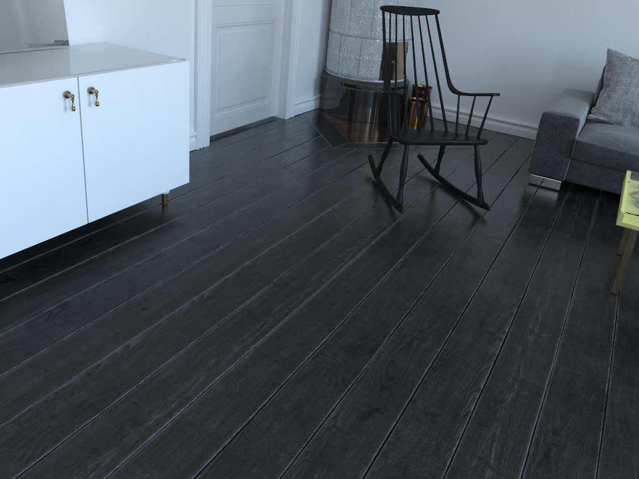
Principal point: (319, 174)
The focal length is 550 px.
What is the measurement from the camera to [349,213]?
287cm

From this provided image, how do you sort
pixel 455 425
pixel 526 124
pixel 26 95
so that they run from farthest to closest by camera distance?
pixel 526 124, pixel 26 95, pixel 455 425

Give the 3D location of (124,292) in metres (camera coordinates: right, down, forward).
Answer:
(-0.73, 0.44, 2.05)

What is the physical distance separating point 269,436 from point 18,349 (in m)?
0.85

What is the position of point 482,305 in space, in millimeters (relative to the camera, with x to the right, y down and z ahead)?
(645, 521, 2182)

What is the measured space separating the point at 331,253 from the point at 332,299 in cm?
36

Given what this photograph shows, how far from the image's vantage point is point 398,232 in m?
2.72

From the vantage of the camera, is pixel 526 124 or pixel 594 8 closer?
pixel 594 8

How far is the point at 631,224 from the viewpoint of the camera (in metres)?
2.17

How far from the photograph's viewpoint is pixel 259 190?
10.0 ft

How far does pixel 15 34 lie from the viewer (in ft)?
7.65

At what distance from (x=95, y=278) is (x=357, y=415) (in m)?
1.15

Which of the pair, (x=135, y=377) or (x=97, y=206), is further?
(x=97, y=206)

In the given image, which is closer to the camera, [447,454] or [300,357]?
[447,454]

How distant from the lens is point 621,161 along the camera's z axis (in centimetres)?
318

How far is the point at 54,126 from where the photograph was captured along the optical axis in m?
2.02

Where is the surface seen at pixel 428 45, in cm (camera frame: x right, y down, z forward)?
(95, -112, 478)

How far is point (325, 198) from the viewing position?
3.03 m

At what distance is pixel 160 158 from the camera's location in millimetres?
2547

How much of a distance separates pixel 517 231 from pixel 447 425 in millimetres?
1484

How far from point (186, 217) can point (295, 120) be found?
6.37ft

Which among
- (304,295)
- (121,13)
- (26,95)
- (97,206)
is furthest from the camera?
(121,13)

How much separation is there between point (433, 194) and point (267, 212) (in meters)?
1.03
